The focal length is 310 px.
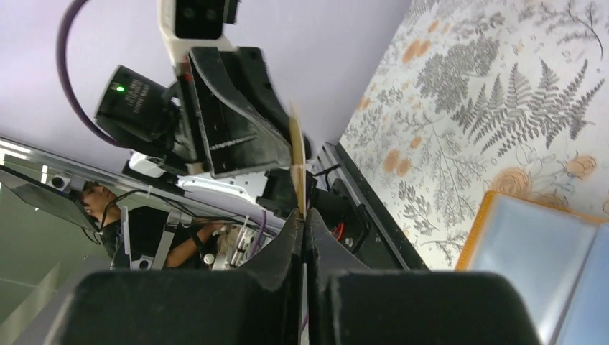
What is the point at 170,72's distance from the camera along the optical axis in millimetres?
698

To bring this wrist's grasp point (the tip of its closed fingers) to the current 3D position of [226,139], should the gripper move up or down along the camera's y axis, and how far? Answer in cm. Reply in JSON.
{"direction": "up", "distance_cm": 4.6}

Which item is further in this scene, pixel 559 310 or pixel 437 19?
pixel 437 19

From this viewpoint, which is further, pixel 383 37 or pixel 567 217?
pixel 383 37

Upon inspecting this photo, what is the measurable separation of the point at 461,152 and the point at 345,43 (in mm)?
485

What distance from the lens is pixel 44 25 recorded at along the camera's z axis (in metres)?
0.608

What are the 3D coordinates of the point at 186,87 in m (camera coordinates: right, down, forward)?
(-0.095, -0.070, 0.243)

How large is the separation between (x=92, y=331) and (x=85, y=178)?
2.944ft

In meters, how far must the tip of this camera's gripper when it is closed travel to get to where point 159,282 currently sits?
0.118

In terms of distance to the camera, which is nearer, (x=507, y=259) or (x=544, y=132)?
(x=507, y=259)

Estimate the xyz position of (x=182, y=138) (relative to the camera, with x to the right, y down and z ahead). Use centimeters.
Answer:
(-12.3, -3.7, 30.4)

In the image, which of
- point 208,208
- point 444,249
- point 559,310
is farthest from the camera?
point 208,208

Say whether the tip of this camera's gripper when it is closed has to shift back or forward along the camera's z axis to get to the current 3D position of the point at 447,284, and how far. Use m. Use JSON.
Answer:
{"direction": "back", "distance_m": 0.117}

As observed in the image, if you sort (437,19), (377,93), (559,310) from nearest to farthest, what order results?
(559,310) < (437,19) < (377,93)

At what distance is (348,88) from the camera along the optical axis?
2.542ft

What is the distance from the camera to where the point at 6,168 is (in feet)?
2.157

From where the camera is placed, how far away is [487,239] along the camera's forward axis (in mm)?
231

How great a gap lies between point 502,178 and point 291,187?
29.5 centimetres

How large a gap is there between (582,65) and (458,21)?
233mm

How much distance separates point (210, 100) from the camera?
0.775 ft

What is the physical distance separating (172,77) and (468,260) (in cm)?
69.6

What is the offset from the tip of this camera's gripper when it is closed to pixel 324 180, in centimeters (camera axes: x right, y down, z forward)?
(4.0, -0.9, 55.7)

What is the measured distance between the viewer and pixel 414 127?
0.455 m

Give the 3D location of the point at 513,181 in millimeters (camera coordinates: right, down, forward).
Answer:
(184, 5, 275)

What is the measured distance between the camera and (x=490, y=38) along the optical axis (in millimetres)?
371

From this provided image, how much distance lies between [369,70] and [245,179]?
0.439 m

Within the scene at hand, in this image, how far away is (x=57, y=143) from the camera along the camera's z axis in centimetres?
71.9
